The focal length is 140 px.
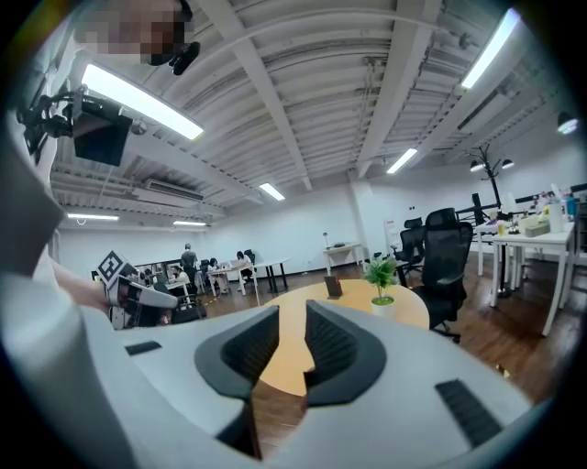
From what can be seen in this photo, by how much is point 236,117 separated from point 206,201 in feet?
10.675

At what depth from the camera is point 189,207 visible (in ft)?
11.642

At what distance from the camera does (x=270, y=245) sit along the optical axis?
475.2cm

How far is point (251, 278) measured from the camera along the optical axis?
459.7cm

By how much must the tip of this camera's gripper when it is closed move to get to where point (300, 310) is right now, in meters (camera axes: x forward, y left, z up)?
(0.692, -0.056, -0.441)

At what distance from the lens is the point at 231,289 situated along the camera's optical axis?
4.307 metres

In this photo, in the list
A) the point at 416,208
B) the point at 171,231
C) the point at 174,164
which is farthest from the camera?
the point at 171,231

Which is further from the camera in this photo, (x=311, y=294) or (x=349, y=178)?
(x=349, y=178)

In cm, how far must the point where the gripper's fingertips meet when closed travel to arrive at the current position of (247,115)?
233.8

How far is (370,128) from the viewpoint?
6.964 ft

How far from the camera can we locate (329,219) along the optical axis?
14.156 feet

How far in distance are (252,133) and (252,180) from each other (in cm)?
170.8

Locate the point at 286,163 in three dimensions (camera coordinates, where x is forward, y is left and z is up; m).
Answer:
(3.095, 0.142, 1.652)

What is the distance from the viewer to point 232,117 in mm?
1521

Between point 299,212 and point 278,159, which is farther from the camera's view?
point 299,212

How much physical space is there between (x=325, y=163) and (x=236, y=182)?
237.8cm

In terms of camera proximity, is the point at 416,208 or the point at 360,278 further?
the point at 416,208

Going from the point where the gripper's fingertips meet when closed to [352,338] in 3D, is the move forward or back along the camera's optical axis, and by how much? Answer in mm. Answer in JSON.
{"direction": "back", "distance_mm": 53}

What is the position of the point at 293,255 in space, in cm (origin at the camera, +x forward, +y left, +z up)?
(456.7, -4.6, -75.8)

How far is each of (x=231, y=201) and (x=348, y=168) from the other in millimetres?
4123

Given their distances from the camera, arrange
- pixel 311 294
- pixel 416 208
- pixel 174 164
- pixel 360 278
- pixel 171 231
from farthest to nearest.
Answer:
pixel 171 231 → pixel 416 208 → pixel 360 278 → pixel 174 164 → pixel 311 294

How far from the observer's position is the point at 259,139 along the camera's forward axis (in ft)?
6.965

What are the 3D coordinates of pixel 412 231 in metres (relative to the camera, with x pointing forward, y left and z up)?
(1.903, -2.019, 0.020)

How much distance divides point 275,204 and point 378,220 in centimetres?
337.0

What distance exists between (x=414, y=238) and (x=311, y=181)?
11.172 ft

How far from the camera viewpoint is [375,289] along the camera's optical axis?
0.800m

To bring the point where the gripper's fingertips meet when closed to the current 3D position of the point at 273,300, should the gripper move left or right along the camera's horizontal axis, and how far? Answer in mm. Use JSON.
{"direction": "left", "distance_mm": 146}
